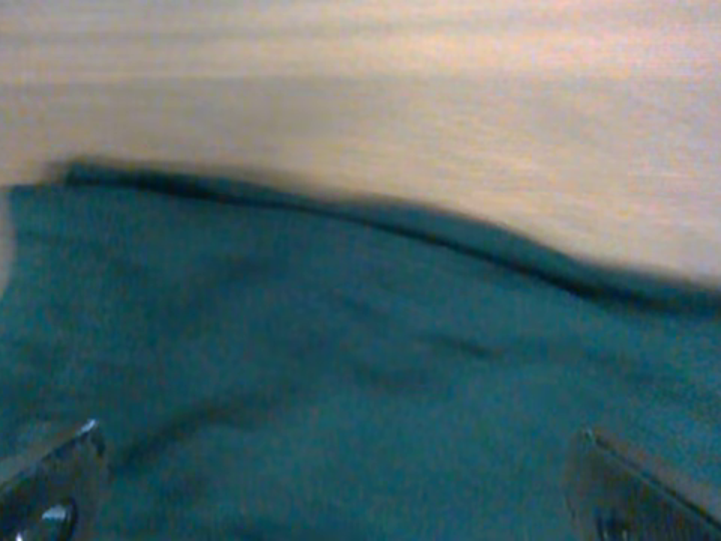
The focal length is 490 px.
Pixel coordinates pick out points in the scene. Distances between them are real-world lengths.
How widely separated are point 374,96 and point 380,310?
154mm

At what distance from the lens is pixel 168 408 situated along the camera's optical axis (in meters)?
0.338

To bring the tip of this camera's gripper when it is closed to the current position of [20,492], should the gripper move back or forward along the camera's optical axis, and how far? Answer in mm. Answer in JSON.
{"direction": "back", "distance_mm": 28}

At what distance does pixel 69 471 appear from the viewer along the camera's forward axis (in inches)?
3.12

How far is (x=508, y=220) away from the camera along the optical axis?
12.48 inches

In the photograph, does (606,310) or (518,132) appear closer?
(606,310)

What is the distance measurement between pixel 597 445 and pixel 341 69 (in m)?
0.332

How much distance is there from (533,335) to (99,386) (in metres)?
0.308

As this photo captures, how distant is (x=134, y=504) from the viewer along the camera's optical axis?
328 millimetres

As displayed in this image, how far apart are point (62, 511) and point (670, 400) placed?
0.991 ft

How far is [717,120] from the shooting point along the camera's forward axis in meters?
0.303

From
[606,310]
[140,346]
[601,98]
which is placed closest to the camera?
[606,310]

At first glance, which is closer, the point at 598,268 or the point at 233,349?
the point at 598,268

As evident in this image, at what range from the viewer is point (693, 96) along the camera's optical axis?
0.308 m

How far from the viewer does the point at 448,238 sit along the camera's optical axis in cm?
32.2

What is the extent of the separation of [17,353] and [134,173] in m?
0.171

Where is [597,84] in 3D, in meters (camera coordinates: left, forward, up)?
(-0.153, 0.321, 0.120)

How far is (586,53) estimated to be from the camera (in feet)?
1.071

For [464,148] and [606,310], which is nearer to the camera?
[606,310]

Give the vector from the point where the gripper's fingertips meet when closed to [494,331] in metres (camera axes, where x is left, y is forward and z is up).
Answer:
(-0.088, 0.211, -0.003)

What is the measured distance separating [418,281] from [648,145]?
0.539 ft

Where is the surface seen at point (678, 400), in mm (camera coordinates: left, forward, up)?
(-177, 279, -72)

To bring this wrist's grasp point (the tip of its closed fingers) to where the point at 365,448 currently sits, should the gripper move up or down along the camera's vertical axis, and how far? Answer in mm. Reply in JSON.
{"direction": "down", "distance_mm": 78}

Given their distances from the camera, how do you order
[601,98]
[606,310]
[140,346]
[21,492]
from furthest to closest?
[140,346] > [601,98] > [606,310] > [21,492]

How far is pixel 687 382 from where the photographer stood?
0.280 m

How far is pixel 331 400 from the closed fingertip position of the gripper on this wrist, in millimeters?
230

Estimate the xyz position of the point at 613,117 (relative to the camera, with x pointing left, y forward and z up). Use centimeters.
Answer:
(-16.0, 31.6, 9.7)
